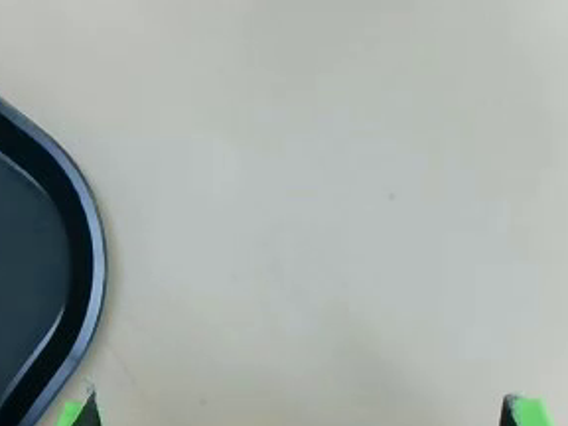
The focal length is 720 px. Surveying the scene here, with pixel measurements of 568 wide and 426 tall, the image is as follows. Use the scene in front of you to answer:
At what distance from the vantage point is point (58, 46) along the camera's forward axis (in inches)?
10.13

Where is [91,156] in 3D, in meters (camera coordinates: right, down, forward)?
(-0.069, -0.020, 0.252)

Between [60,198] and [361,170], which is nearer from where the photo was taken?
[60,198]

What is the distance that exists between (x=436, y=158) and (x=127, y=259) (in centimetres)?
12.1

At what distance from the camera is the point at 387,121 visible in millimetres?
268

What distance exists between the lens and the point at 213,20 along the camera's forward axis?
0.874 feet

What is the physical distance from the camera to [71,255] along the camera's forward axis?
0.24 metres

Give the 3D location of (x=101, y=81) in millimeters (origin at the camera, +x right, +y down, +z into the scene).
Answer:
(-68, -49, 257)

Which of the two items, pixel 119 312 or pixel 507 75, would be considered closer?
pixel 119 312

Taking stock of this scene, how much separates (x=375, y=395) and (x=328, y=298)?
39mm

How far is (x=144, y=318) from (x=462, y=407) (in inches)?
4.73

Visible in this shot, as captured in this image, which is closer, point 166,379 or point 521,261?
point 166,379

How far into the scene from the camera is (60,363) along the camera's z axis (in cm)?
22.8

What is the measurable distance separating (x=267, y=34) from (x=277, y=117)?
3.4 cm

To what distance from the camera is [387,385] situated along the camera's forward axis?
0.25 m

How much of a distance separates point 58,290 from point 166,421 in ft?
0.19

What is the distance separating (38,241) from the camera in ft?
0.79

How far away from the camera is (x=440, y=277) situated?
0.26 meters

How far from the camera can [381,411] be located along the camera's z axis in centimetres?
24.9

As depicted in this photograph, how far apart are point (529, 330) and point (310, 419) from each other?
0.298ft

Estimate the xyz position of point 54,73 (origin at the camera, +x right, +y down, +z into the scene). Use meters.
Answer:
(-0.086, -0.052, 0.256)
